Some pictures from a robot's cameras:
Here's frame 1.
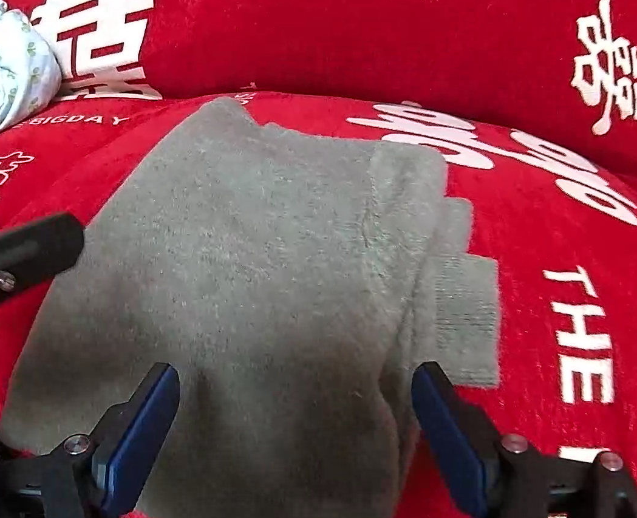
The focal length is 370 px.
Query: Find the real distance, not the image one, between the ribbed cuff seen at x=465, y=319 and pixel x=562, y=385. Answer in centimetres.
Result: 8
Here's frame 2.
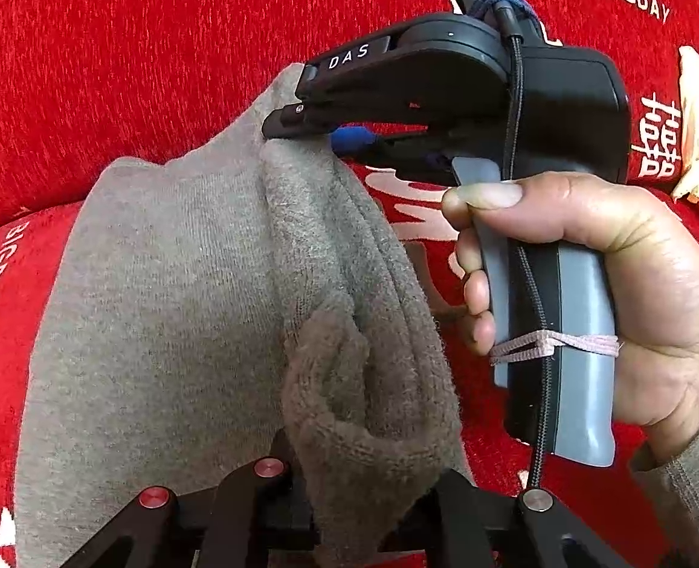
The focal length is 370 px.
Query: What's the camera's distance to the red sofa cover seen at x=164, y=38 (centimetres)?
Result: 23
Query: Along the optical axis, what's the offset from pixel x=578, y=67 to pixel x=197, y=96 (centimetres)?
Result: 19
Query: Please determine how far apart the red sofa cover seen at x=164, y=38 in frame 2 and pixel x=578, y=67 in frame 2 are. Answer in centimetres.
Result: 30
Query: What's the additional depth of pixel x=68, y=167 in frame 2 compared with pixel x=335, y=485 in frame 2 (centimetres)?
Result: 21
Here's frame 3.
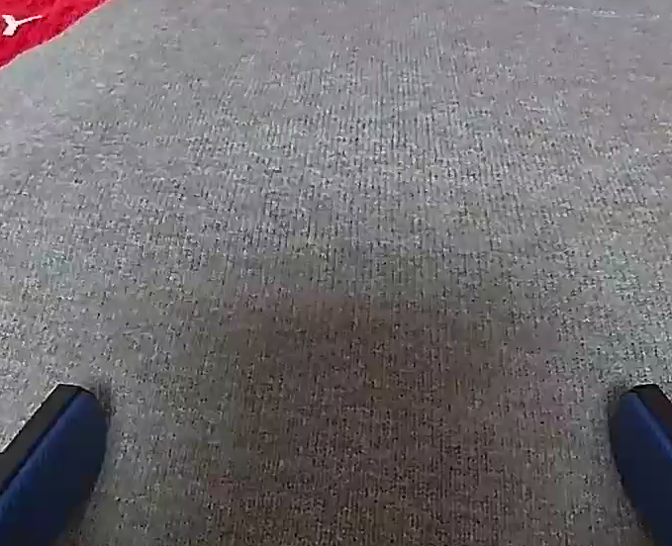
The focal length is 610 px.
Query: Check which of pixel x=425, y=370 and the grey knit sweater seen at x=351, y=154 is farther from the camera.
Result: grey knit sweater seen at x=351, y=154
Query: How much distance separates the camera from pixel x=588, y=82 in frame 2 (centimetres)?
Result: 8
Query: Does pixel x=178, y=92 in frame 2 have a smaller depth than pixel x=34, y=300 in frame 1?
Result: no
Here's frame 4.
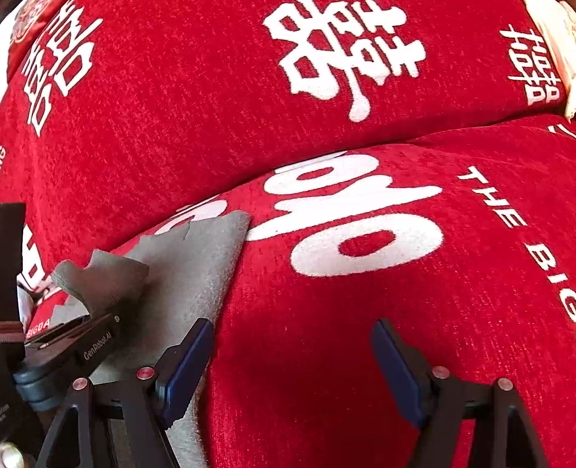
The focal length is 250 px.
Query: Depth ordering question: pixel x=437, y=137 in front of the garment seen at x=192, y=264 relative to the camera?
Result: no
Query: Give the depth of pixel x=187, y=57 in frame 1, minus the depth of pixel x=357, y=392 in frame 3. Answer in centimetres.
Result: 39
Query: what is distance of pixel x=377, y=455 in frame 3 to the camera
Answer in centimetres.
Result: 11
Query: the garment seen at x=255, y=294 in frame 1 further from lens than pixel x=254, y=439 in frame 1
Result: yes
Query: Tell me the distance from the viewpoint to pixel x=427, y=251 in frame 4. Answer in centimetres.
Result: 16
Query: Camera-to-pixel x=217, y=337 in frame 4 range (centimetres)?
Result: 17
